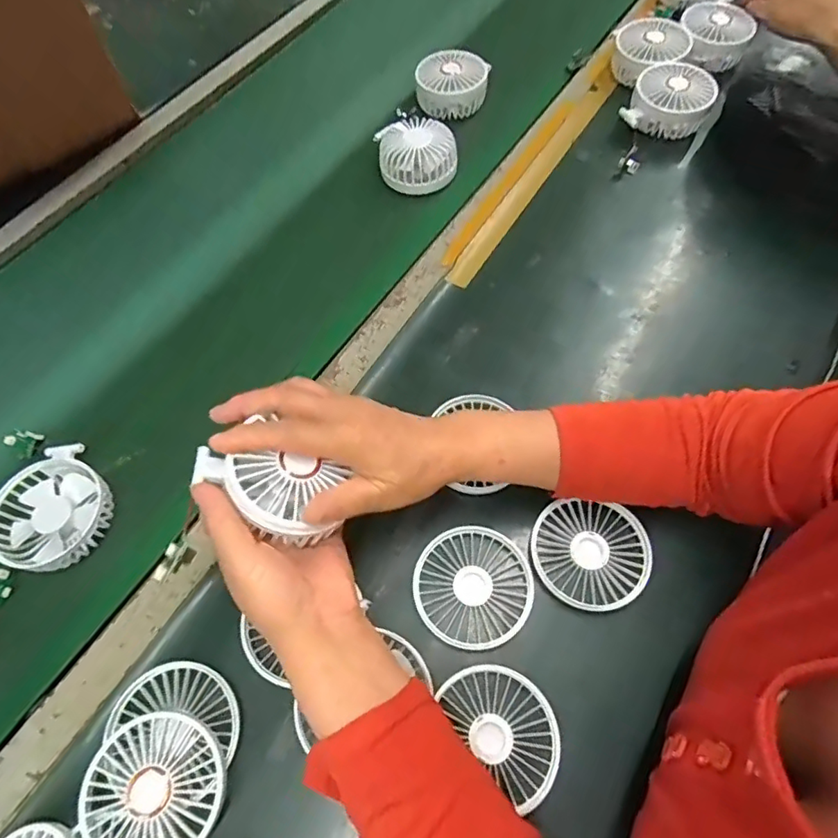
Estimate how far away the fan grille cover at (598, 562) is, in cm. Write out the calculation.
Edges: (529, 555), (652, 555)
Actual span ≈ 9.6 cm
Span in the image = 652 − 529 = 123 px
Focal length ≈ 550 px
Distance from the camera = focal length × actual span ÷ span in the image = 550 × 9.6 ÷ 123 = 42.9 cm
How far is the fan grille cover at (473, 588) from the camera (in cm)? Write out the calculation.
Edges: (473, 525), (473, 652)
Actual span ≈ 9.8 cm
Span in the image = 652 − 525 = 127 px
Distance from the camera = focal length × actual span ÷ span in the image = 550 × 9.8 ÷ 127 = 42.4 cm
